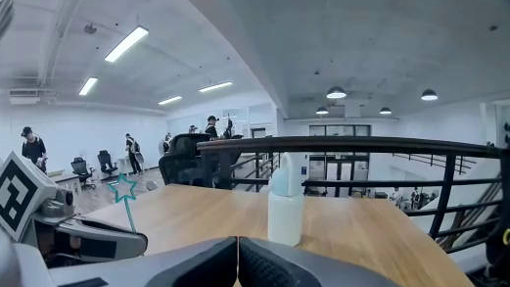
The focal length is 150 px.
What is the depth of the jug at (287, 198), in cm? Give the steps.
Actual size ≈ 7.6 cm
Edge pixels: (268, 197), (304, 199)
Apparent size = √((304 − 268)² + (199 − 197)²) = 36 px
Distance = focal length × actual size ÷ apparent size = 150 × 7.6 ÷ 36 = 31.7 cm
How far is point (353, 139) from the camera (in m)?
0.591
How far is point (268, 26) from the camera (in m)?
2.337
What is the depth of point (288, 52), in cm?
325.2
